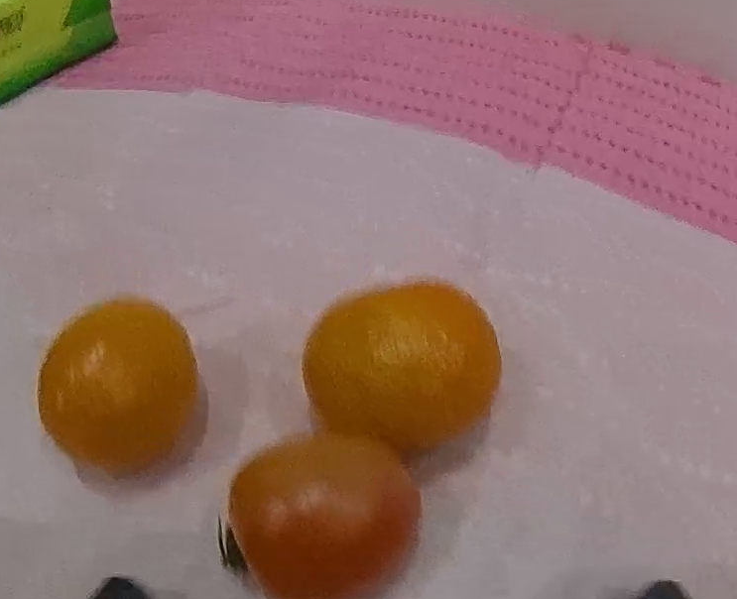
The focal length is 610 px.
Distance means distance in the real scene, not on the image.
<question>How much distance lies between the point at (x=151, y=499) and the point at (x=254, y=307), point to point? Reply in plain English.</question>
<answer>My estimate is 5.9 cm.</answer>
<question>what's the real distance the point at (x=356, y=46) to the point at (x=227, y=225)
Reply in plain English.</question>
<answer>I'd say 14.8 cm.</answer>
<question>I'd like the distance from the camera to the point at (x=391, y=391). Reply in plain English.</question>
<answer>Somewhere near 10.6 cm.</answer>
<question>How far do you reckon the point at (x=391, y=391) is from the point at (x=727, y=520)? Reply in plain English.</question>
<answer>approx 8.4 cm</answer>
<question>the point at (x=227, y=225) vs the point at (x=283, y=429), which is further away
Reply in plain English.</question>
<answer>The point at (x=227, y=225) is further.</answer>
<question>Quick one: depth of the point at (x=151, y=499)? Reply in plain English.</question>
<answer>12.2 cm, roughly.</answer>
